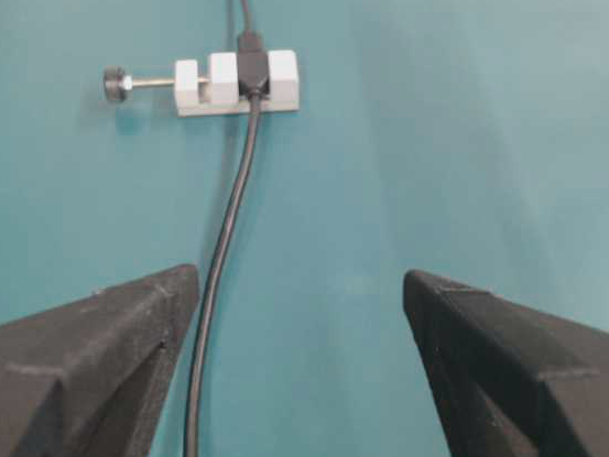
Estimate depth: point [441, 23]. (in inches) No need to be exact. It's 17 inches away.
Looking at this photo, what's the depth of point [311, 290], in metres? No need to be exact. Roughly 0.31 metres from the viewpoint.
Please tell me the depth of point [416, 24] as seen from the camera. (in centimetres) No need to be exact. Estimated at 43 centimetres.
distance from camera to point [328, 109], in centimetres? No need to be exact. It's roughly 38 centimetres from the lens.
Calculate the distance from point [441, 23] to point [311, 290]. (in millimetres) Roughly 213 millimetres in a straight line.
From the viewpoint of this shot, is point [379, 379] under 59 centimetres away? Yes
